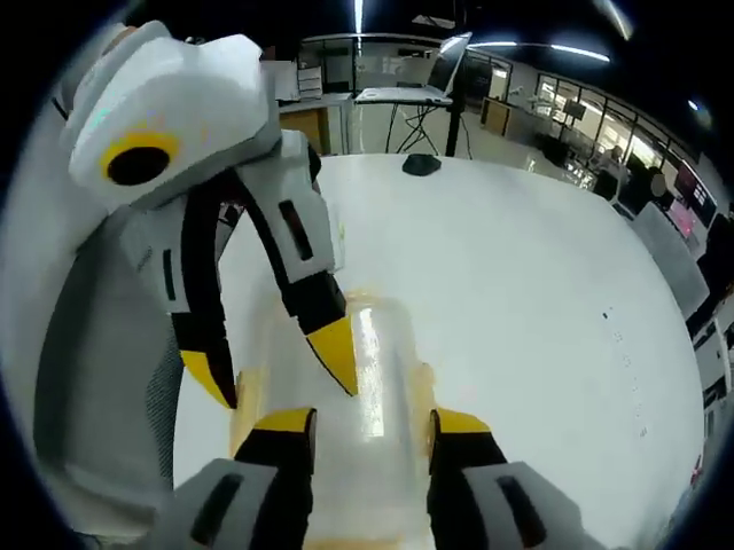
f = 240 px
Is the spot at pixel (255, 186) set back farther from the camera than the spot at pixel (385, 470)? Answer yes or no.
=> No
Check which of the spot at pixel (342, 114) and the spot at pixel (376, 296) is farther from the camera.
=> spot at pixel (342, 114)
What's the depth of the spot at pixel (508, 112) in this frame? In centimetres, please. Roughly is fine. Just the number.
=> 282
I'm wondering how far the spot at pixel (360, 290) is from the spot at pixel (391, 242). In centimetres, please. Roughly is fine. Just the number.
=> 9
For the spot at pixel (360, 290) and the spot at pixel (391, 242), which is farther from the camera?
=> spot at pixel (391, 242)
